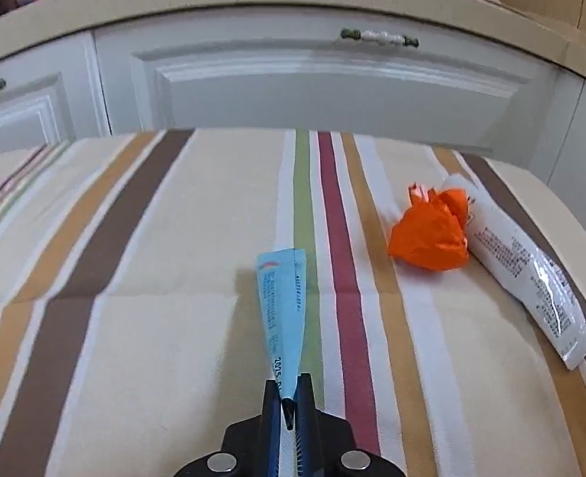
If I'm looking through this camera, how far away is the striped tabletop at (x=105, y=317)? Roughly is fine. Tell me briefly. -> Looks like 153 mm.
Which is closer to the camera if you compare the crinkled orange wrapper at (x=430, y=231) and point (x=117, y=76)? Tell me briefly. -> The crinkled orange wrapper at (x=430, y=231) is in front.
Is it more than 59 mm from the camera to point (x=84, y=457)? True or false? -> True.
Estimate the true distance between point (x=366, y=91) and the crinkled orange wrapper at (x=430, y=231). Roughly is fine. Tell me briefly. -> The distance is about 420 mm.
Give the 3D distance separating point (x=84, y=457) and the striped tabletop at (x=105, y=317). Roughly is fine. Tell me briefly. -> ~69 mm
